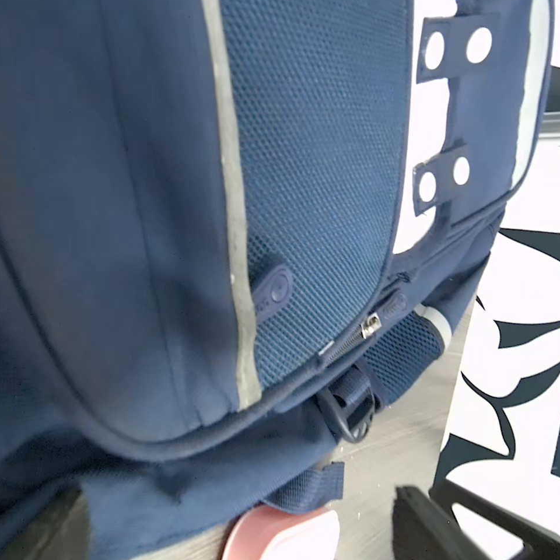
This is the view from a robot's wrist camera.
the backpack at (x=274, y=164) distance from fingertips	8.5 cm
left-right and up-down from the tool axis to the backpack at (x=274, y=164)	right 1.2 cm, up 6.9 cm
